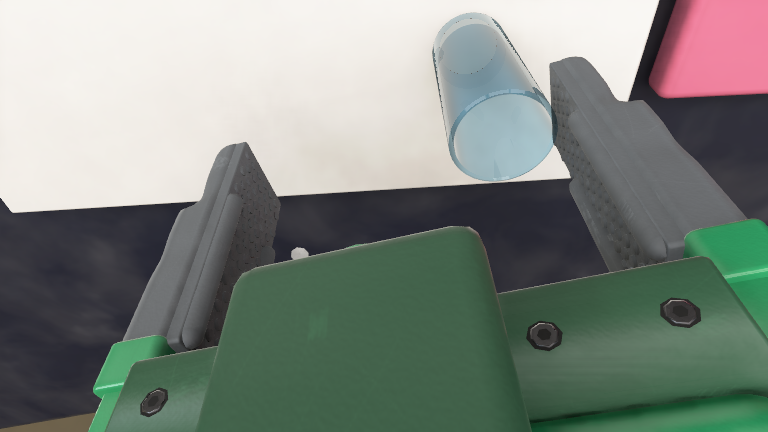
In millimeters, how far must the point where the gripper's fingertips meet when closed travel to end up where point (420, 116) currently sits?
47

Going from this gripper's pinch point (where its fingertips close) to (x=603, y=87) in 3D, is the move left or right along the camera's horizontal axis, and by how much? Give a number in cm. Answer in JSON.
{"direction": "right", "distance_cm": 5.1}

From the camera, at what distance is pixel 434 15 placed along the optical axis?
0.171 meters

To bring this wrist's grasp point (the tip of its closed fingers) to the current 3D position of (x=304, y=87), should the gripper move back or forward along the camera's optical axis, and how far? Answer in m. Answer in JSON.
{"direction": "forward", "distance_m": 0.032}

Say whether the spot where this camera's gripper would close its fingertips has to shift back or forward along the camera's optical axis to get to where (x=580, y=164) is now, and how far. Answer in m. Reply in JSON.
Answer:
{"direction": "back", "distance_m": 0.029}

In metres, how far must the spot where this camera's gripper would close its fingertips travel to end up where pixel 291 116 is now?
0.062

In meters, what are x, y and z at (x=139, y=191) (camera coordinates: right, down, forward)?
(-0.112, -0.011, 0.221)

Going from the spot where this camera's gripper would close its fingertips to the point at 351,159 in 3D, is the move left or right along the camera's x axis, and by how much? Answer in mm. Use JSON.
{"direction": "left", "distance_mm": 20}

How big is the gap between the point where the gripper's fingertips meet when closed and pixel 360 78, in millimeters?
44

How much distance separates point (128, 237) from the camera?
0.253 metres

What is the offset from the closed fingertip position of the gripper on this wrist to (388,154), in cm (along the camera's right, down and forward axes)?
(-0.4, -0.2, 5.5)

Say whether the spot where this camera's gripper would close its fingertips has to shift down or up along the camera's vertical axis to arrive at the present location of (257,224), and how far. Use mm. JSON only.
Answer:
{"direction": "down", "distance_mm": 27}

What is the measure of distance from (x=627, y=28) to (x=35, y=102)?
0.229m

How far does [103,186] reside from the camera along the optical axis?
0.718 feet

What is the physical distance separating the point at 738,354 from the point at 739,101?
19.8 cm

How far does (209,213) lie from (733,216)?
0.117 m

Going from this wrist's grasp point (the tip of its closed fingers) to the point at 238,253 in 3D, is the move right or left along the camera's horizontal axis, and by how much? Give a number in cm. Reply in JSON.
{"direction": "left", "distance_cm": 4.6}

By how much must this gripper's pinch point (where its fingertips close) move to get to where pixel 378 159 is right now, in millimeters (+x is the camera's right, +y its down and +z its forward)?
(-8, 0, 56)

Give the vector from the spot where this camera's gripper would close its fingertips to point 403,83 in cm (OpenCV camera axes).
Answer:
(0.2, -2.7, 3.2)

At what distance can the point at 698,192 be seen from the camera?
90 millimetres
